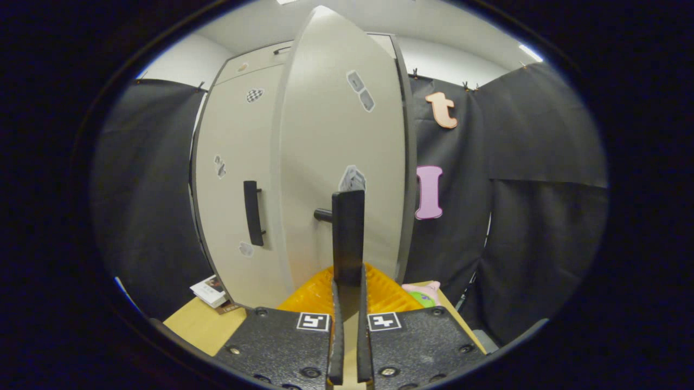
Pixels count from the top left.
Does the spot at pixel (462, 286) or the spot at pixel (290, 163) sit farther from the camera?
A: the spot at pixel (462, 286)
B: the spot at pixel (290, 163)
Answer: A
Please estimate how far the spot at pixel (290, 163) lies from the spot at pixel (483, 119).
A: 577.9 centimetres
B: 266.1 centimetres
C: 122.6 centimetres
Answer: C
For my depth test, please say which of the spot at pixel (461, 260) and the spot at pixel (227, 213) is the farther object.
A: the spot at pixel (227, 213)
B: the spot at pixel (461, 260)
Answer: B
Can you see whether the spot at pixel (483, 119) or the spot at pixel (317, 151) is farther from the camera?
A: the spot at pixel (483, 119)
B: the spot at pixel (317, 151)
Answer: A
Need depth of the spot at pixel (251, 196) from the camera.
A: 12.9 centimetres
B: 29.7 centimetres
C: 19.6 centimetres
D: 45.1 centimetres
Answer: B
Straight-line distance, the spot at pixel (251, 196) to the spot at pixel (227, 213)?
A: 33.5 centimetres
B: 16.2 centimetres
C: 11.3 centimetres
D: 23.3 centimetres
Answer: C
